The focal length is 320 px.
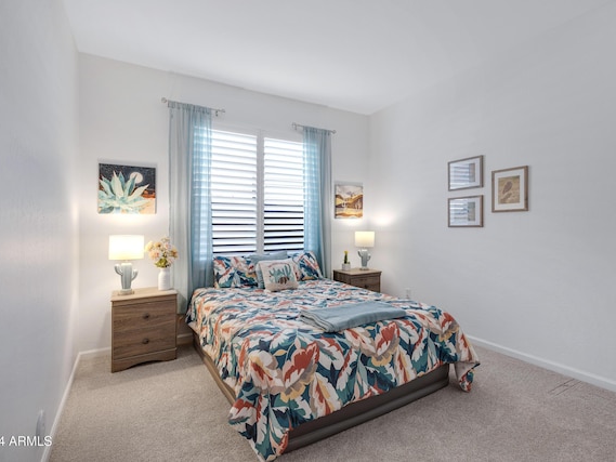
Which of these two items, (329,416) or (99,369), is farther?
(99,369)

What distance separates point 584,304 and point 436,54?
109 inches

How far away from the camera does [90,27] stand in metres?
2.96

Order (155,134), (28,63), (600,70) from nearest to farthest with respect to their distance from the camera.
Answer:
(28,63) → (600,70) → (155,134)

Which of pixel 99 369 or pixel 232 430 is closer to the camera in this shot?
pixel 232 430

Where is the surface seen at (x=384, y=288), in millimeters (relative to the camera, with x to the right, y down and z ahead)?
(1173, 869, 4836)

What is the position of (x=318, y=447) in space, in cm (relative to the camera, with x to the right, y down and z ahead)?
(7, 131, 195)

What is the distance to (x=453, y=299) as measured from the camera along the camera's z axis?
3.83m

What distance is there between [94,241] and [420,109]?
13.7 feet

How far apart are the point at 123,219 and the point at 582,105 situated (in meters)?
4.50

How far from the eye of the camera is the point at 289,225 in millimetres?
4413

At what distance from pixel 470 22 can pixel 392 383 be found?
3.08 m

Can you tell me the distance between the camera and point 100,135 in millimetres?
3425

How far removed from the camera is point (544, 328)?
2.95 m

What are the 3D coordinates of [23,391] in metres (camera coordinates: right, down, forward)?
(-1.28, 0.72, 1.51)

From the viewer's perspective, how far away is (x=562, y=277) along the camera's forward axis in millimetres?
2818

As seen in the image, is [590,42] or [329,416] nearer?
[329,416]

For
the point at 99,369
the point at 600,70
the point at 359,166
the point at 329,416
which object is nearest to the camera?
the point at 329,416

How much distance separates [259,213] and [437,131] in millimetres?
2500

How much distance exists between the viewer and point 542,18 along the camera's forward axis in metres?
2.73

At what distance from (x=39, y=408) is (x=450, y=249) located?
385 cm

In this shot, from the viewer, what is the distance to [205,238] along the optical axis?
381cm

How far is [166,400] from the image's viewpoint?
2.52m
